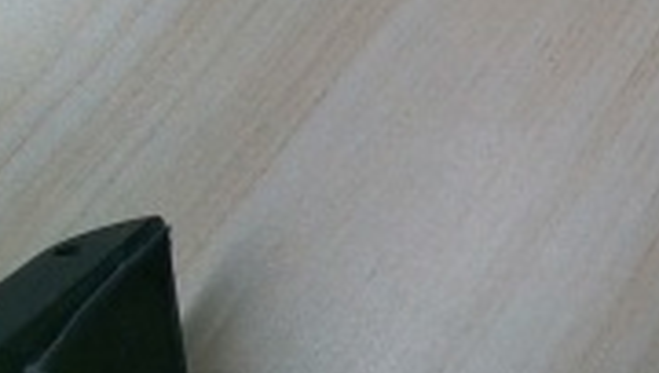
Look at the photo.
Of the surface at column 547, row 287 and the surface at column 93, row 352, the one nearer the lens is the surface at column 93, row 352.
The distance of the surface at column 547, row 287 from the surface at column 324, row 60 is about 5cm.
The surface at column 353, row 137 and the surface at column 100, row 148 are 4cm apart.
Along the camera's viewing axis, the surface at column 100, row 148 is 12cm out.
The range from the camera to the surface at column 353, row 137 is 12cm.
